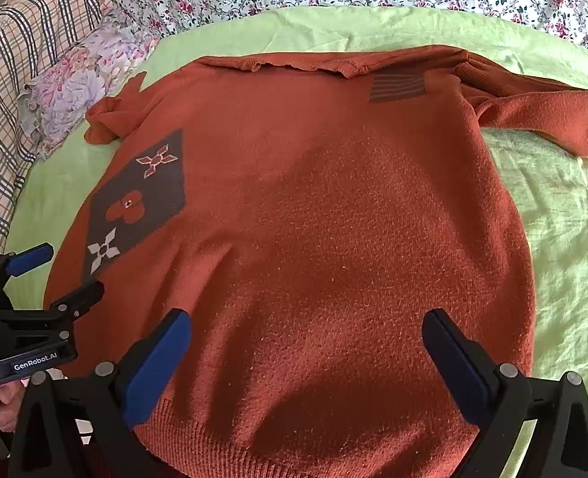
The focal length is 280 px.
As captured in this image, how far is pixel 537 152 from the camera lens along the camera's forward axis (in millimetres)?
180

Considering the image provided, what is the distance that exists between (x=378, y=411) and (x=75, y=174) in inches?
18.79

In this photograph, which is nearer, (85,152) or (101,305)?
(101,305)

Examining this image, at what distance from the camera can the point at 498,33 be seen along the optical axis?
0.900 ft

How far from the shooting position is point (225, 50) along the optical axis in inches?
16.32

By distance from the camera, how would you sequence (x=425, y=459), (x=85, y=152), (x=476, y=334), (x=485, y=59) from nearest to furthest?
(x=425, y=459)
(x=476, y=334)
(x=485, y=59)
(x=85, y=152)

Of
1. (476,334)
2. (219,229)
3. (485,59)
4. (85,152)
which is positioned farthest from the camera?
(85,152)

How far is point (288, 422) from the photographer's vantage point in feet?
0.388

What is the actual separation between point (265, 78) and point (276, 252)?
0.259 meters

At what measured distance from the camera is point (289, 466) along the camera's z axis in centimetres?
10.2

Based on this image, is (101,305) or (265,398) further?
(101,305)

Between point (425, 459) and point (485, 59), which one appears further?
point (485, 59)

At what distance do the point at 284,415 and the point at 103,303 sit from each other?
0.160m

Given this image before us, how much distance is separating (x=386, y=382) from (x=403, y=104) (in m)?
0.247

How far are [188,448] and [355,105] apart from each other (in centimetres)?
31.5

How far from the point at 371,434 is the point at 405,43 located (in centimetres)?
47.4

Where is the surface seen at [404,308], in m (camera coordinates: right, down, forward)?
(0.060, 0.039, 0.141)

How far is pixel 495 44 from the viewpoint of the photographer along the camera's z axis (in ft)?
0.910

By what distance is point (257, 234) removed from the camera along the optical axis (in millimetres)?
191

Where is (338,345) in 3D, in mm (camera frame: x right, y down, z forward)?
(23, 56, 137)

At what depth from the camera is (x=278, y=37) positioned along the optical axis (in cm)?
40.0

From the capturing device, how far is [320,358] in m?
0.135

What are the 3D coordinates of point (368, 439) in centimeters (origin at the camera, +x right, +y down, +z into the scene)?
(3.4, 9.6, 10.4)
